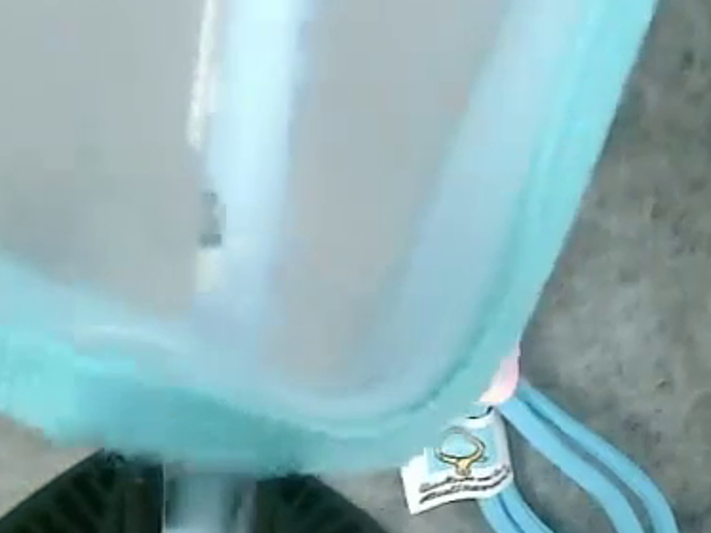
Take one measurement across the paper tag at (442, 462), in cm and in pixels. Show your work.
Physical span ~ 2.8 cm
Edge pixels: (401, 472), (506, 447)
Span in the image = sqrt((506 - 401)**2 + (472 - 447)**2) = 108 px
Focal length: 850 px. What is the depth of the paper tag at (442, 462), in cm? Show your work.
Distance from the camera = focal length * physical span / span in the image = 850 * 2.8 / 108 = 22.0 cm
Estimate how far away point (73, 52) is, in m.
0.175
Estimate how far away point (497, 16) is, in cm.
17.4
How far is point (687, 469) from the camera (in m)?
0.228
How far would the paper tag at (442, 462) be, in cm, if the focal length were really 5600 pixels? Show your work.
Distance from the camera = focal length * physical span / span in the image = 5600 * 2.8 / 108 = 145.2 cm
